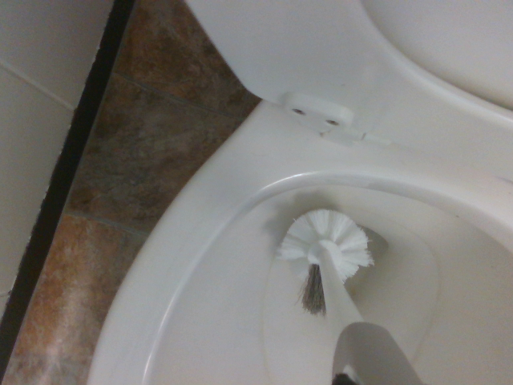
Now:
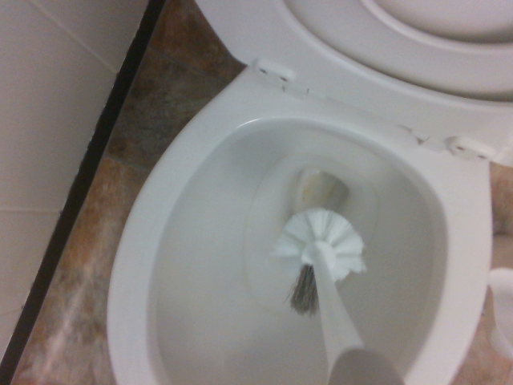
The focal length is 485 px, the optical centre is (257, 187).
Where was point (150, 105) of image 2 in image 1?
[119, 144]
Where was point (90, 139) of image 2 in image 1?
[45, 194]
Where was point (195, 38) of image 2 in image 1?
[172, 58]
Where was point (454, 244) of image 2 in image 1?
out of view
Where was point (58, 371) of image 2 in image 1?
out of view
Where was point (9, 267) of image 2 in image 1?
out of view
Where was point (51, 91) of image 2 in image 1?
out of view
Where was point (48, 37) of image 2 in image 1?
out of view
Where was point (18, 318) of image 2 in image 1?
out of view
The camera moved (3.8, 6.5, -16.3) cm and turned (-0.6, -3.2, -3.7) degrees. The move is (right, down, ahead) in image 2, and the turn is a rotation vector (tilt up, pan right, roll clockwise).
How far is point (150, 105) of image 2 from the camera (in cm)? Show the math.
Match in image 1: (119, 144)
Lens distortion: small
With the camera's turn undone = (119, 144) rotated by (0.6, 3.2, 3.7) degrees = (151, 132)
Shift in y = 132 - 105 = 27 px
Pixels from centre = 132 - 187 = -55 px
Depth = (focal length * move down - pixels from centre * move ahead) / shift = (485 * 6.5 - (-55) * (-16.3)) / 27 = (3152.5 - 896.5) / 27 = 2256 / 27 = 83.6 cm
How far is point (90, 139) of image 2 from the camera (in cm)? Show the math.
Match in image 1: (45, 194)
Lens distortion: small
With the camera's turn undone = (45, 194) rotated by (0.6, 3.2, 3.7) degrees = (77, 176)
Shift in y = 176 - 139 = 37 px
Pixels from centre = 176 - 187 = -11 px
Depth = (focal length * move down - pixels from centre * move ahead) / shift = (485 * 6.5 - (-11) * (-16.3)) / 37 = (3152.5 - 179.3) / 37 = 2973.2 / 37 = 80.4 cm
